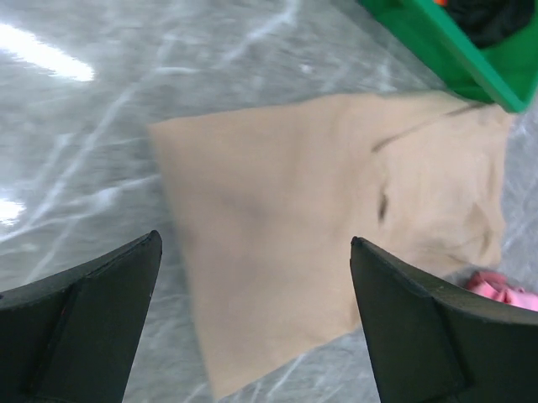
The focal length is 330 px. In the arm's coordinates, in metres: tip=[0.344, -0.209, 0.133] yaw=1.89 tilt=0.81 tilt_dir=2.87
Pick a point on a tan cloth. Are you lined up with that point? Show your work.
Tan cloth: pixel (273, 186)
Spot straight below the gripper: (182, 195)
Offset right in the image ≈ 0.078 m
Offset up in the image ≈ 0.001 m
Image right, in the arm's axes = (cos(yaw), sin(yaw)) = (cos(1.89), sin(1.89)) = (-0.314, 0.949)
Image up, in the arm's axes = (-sin(yaw), cos(yaw)) = (-0.949, -0.314)
Move = offset right × image right + offset up × image up = 0.078 × (-0.314, 0.949) + 0.001 × (-0.949, -0.314) = (-0.025, 0.074) m
New position = tip + move = (0.344, -0.209) + (-0.025, 0.074) = (0.319, -0.135) m
Distance to move = √((-0.025)² + 0.074²) = 0.078 m
Lined up (within 0.02 m)? 0.078 ≥ 0.02, so no
